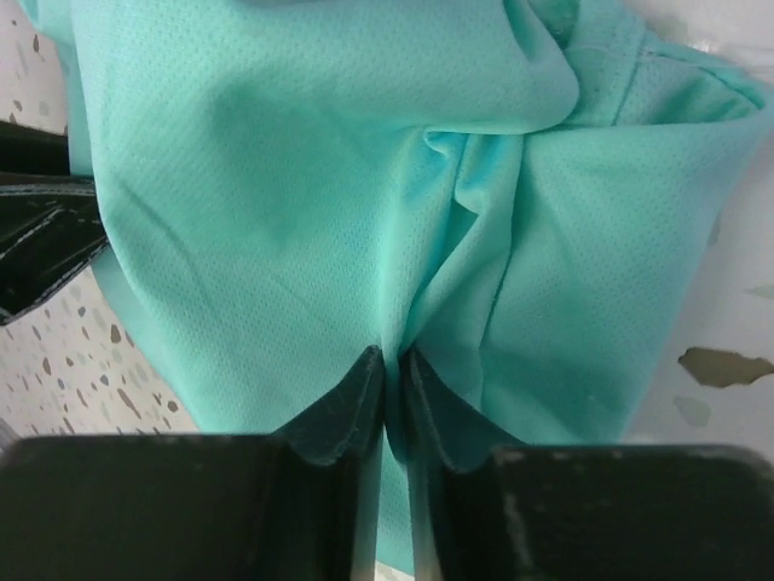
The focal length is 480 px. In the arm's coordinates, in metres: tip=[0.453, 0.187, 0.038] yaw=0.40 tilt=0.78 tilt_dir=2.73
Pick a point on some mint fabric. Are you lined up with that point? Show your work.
Mint fabric: pixel (485, 182)
Going straight down, the gripper lands at: (413, 341)
Gap right in the picture ~ 0.027 m
Gap up in the picture ~ 0.054 m
Picture right, in the arm's axes = (cos(yaw), sin(yaw)) = (cos(0.40), sin(0.40)) = (0.921, 0.389)
Picture up, in the arm's axes = (-sin(yaw), cos(yaw)) = (-0.389, 0.921)
Move = gap right * picture right + gap up * picture up = 0.027 * (0.921, 0.389) + 0.054 * (-0.389, 0.921) = (0.004, 0.060) m
Goal = tip + move = (0.453, 0.187) + (0.004, 0.060) = (0.457, 0.247) m
Distance to move = sqrt(0.004**2 + 0.060**2) = 0.060 m
Lined up (within 0.02 m)? 0.060 >= 0.02, so no
